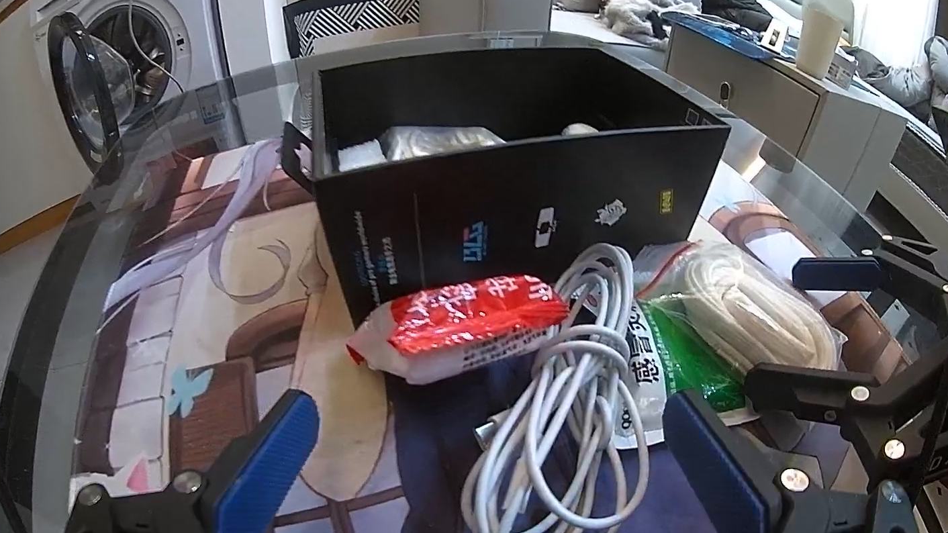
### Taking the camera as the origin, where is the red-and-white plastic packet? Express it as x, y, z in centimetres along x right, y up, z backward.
-1.6, -1.6, -9.9

